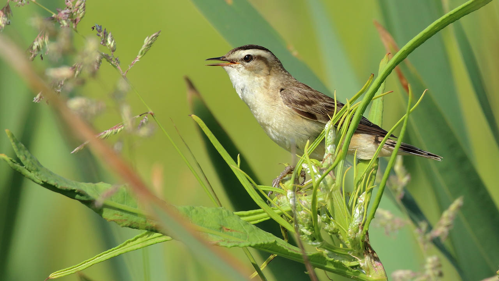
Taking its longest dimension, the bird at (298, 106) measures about 4.8 inches.
